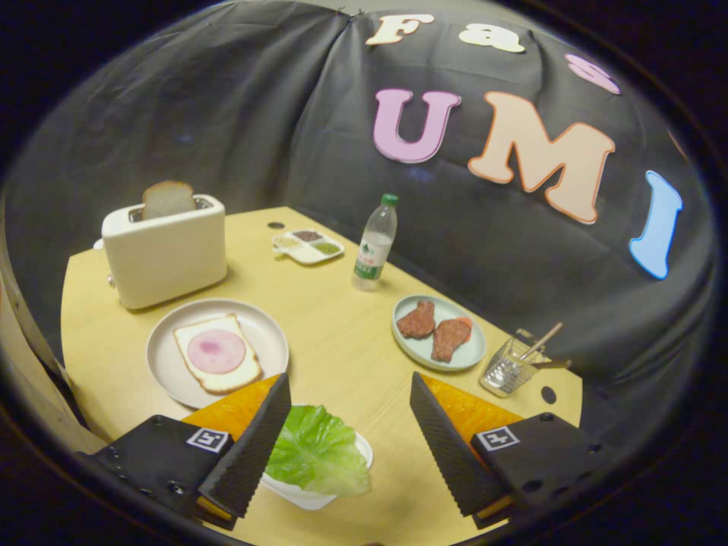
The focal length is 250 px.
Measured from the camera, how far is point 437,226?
0.660m

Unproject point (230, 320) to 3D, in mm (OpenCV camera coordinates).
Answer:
(-201, 80, 331)

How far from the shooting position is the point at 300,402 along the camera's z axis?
0.281 meters

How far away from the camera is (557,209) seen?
430 mm

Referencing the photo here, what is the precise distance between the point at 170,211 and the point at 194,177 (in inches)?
23.51

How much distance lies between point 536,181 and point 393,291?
46.7 cm

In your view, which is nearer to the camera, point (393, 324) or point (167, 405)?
point (167, 405)

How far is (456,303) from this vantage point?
0.694m

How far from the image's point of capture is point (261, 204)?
3.159 ft

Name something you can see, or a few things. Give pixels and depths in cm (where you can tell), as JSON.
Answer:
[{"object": "green lettuce leaf", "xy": [318, 449], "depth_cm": 21.5}, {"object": "small white tray", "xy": [310, 494]}, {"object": "divided condiment dish", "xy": [309, 246], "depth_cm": 63.9}, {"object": "bread slice", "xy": [234, 375], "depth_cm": 25.7}, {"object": "wooden table", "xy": [337, 334], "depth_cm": 41.4}, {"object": "pale green plate", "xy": [470, 353], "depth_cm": 41.6}]

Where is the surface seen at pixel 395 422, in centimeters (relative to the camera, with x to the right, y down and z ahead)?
(4.5, 23.4, 28.0)

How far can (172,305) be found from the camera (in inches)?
13.46

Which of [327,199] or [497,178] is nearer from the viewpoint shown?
[497,178]

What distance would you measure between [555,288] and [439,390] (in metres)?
0.580

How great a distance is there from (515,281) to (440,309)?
0.234 meters

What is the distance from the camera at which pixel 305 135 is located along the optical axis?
813mm

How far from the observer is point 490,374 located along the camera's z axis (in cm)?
36.0

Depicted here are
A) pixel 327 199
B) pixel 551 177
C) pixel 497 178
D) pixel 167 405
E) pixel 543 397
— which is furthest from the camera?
pixel 327 199
